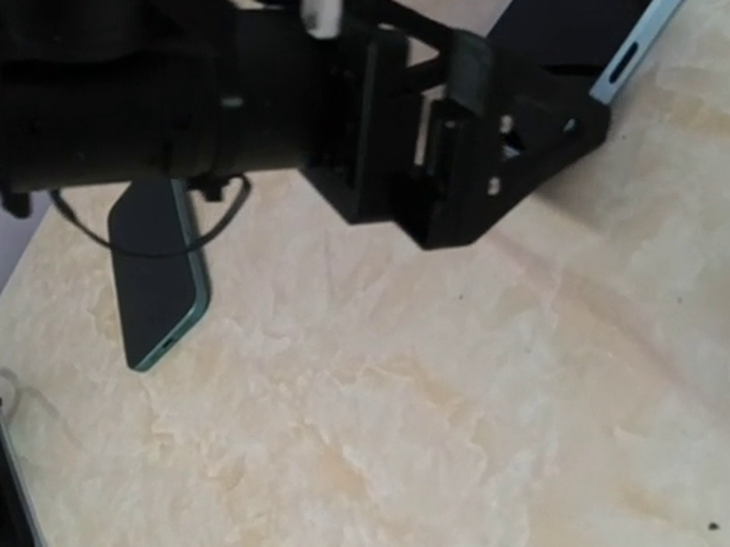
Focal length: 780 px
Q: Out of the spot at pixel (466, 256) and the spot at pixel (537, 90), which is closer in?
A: The spot at pixel (537, 90).
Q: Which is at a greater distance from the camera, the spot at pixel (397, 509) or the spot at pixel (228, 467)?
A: The spot at pixel (228, 467).
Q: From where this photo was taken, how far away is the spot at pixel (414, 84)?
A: 9.3 inches.
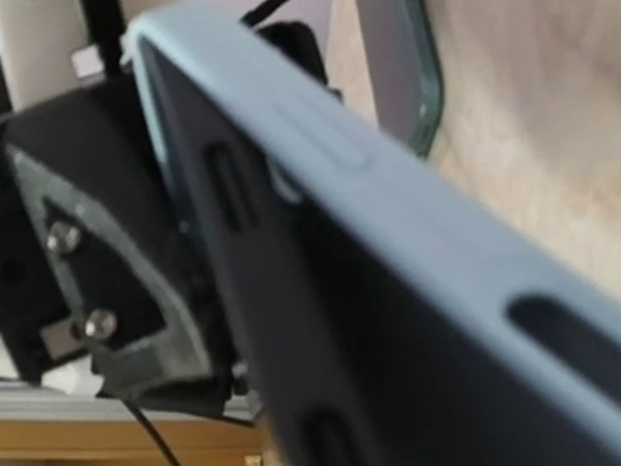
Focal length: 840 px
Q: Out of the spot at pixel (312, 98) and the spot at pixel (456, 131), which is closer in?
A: The spot at pixel (312, 98).
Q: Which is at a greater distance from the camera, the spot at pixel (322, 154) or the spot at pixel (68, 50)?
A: The spot at pixel (68, 50).
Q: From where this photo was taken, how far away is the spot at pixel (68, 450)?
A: 67.1 inches.
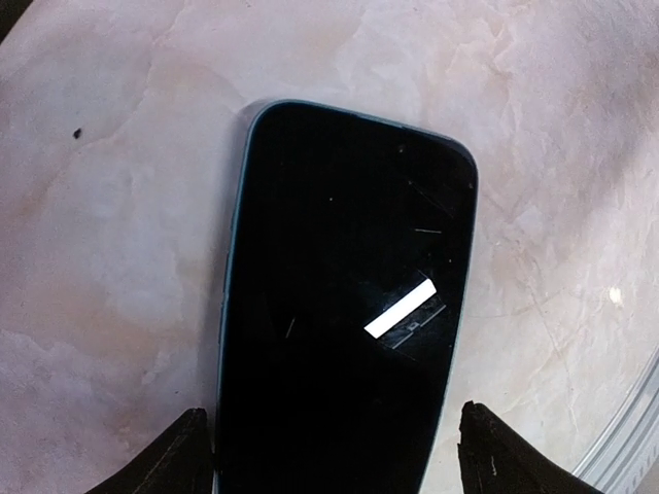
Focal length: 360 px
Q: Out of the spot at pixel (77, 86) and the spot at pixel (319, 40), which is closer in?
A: The spot at pixel (77, 86).
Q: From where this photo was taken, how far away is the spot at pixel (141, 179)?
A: 3.6 inches.
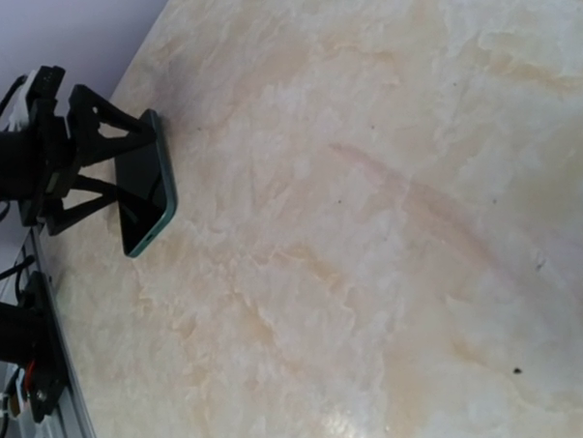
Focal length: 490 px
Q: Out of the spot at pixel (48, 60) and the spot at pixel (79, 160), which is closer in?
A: The spot at pixel (79, 160).
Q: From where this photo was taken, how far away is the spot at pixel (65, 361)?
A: 17.8 inches.
